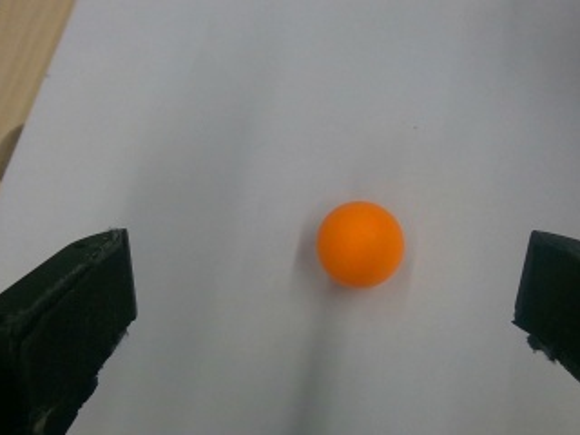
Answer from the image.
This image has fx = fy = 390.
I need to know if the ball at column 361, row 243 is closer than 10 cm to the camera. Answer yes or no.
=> no
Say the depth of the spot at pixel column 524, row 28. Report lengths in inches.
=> about 8.8 in
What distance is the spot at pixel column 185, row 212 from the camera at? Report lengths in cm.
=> about 22.5 cm
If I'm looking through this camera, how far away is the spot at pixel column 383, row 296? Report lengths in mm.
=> about 198 mm
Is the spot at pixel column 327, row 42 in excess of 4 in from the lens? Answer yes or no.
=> yes
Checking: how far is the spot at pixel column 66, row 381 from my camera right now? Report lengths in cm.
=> about 6.2 cm
